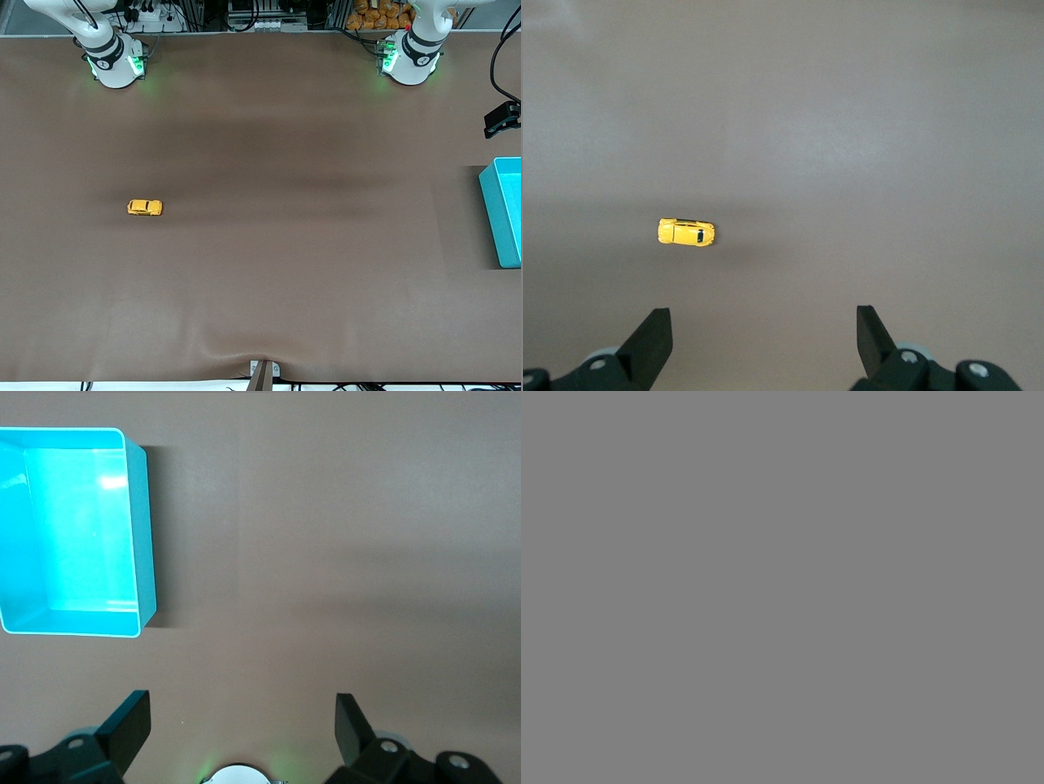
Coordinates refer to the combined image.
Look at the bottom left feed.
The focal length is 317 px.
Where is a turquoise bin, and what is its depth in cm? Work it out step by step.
Pixel: (140, 531)
Opposite edges: (78, 428), (78, 635)
Apparent span = 635 - 428 = 207 px
Real span ≈ 32.9 cm
Distance = focal length * real span / apparent span = 317 * 32.9 / 207 = 50.4 cm
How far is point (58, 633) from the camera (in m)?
0.54
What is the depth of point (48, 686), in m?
0.67
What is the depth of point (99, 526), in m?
0.59
